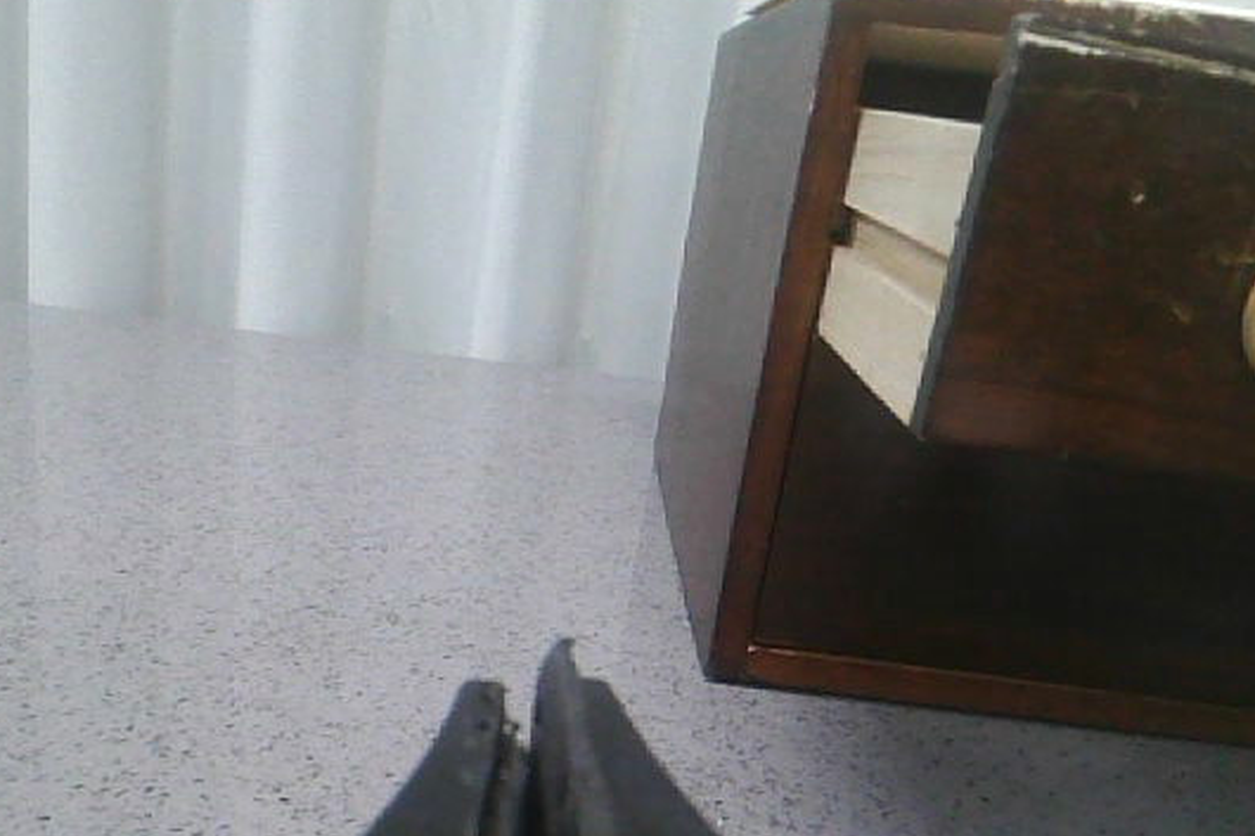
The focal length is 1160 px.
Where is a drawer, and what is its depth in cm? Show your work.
Pixel: (1062, 273)
Endpoints: (1049, 452), (1104, 34)
Size in the image = √((1104 − 1049)² + (452 − 34)²) = 422 px
Real size ≈ 7.7 cm
Depth = focal length × real size ÷ size in the image = 1160 × 7.7 ÷ 422 = 21.2 cm
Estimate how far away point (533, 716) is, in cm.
13.1
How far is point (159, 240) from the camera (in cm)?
75.9
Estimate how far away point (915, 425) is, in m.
0.237
